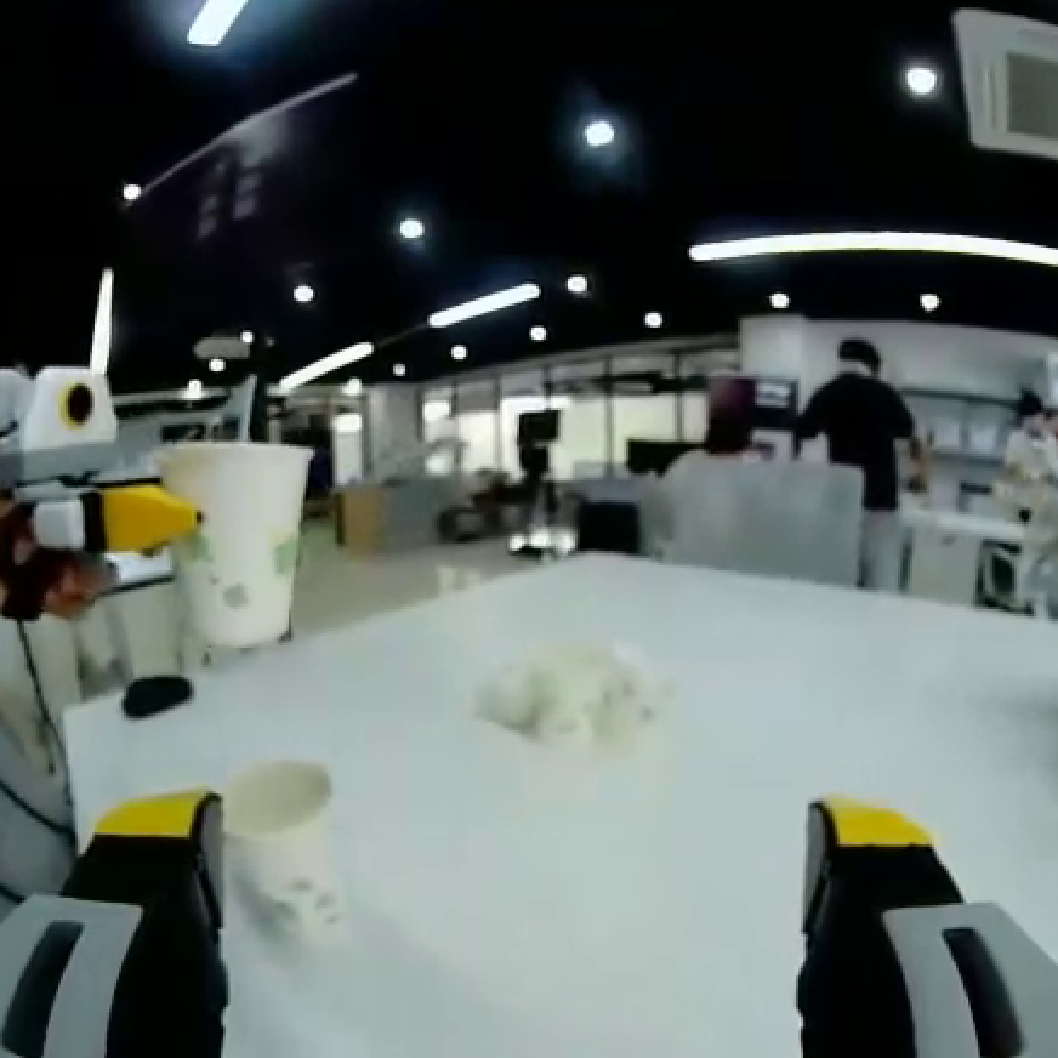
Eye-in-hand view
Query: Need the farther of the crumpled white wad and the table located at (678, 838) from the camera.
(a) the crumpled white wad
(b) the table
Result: a
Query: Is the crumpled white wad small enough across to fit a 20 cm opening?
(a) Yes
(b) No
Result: a
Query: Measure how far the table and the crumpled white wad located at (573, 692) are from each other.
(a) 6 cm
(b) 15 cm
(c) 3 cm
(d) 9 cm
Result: b
